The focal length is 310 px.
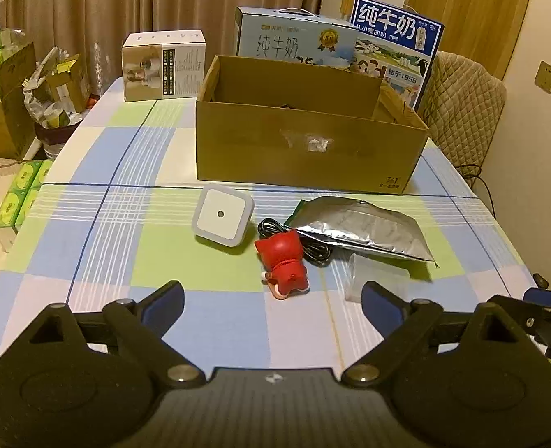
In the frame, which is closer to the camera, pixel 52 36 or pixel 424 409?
pixel 424 409

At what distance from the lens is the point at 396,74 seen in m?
0.71

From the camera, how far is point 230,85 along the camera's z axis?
57.1cm

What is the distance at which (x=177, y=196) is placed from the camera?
1.455 feet

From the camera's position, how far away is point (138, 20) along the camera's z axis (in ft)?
4.14

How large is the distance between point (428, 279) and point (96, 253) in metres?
0.45

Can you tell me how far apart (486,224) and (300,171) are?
38.8 cm

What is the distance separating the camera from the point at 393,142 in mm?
437

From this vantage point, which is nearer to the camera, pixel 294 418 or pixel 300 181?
pixel 294 418

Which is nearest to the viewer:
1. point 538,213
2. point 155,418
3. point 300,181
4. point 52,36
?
point 155,418

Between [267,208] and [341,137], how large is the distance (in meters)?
0.15

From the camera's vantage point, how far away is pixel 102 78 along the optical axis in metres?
1.46

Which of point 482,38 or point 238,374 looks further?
point 482,38

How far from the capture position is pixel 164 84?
63.0 centimetres

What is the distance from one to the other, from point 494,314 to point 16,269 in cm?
47.5

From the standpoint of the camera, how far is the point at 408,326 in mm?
81

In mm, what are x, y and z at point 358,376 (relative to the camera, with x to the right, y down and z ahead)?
(19, 34, 62)

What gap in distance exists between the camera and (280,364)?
294 mm

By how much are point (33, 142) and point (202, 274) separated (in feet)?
4.20

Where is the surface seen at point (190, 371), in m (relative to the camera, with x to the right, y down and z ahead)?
(-0.019, 0.034, 0.063)

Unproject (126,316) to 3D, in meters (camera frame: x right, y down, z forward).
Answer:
(-0.046, 0.029, 0.085)

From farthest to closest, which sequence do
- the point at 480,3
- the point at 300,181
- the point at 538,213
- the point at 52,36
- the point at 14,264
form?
the point at 52,36
the point at 538,213
the point at 480,3
the point at 300,181
the point at 14,264

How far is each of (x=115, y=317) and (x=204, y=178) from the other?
407 millimetres
